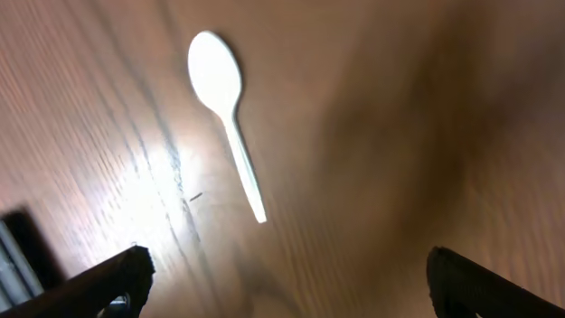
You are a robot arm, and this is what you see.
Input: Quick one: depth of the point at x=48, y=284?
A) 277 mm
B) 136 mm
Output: A
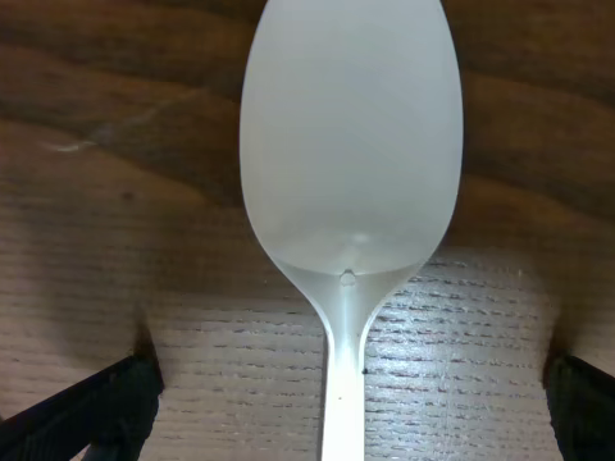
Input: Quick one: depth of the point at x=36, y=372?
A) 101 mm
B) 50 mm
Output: A
